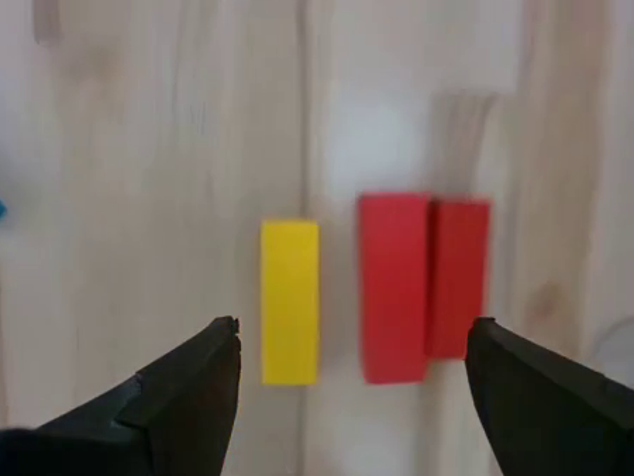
- After rotating the image 180 degrees, is the red block at [392, 217] on the right or left of the yellow block at [289, 238]?
- Left
- From the camera, which is not to the right of the other, the red block at [392, 217] or the yellow block at [289, 238]?
- The yellow block
